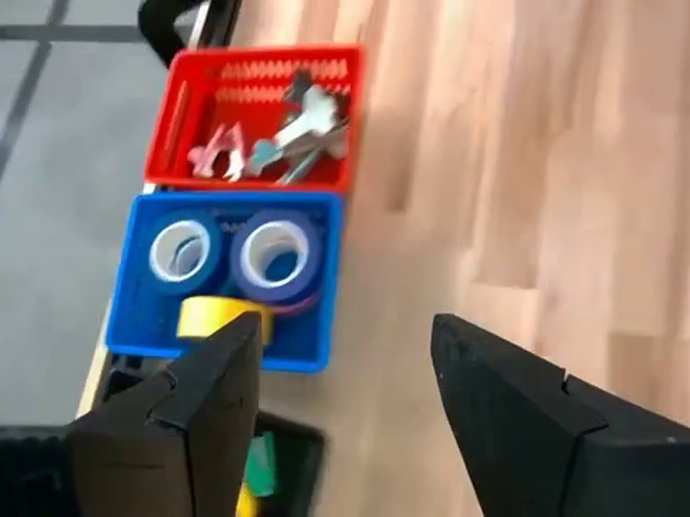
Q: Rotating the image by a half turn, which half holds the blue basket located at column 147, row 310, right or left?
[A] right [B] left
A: A
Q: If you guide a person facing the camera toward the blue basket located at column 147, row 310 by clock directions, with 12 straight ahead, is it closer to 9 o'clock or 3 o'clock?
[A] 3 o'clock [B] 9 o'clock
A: A
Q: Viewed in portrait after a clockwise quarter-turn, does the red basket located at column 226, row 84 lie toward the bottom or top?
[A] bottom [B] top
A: B
